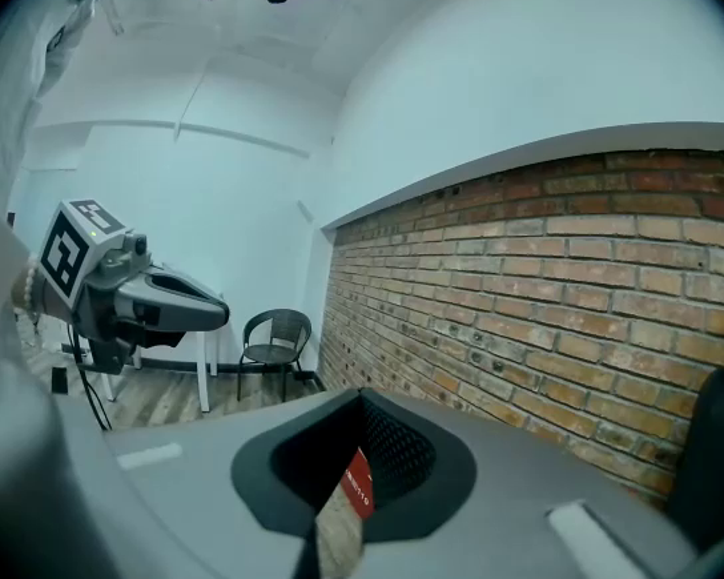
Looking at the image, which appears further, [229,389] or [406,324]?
[229,389]

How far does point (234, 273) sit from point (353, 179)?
1.214m

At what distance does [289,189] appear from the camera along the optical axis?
1.646 meters

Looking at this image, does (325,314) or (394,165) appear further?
(325,314)

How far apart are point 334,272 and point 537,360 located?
1482 mm

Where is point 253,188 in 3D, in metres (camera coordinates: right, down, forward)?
(-0.935, -0.877, 1.511)

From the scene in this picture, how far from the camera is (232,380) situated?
1.501 m

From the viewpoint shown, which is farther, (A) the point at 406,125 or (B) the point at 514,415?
(A) the point at 406,125

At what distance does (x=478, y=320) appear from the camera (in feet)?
1.910

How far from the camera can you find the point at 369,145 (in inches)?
41.60

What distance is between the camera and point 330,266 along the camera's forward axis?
1.782 meters

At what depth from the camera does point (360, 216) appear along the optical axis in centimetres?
125.1

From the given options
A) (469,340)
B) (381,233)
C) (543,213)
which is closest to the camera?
(543,213)

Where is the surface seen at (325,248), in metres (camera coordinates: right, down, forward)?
(-0.330, -0.373, 1.772)

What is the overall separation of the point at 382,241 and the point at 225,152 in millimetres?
1610

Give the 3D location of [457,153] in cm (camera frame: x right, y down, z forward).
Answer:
(29.7, -42.8, 52.8)

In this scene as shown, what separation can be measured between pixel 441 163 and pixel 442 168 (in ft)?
0.081

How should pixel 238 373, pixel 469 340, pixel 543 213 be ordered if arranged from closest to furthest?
pixel 543 213 → pixel 469 340 → pixel 238 373

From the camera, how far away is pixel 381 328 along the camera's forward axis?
102.8cm

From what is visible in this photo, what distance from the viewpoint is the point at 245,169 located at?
1454mm

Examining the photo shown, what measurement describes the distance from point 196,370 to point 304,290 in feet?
4.089

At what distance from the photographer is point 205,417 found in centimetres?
99.7

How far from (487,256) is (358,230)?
3.166 ft
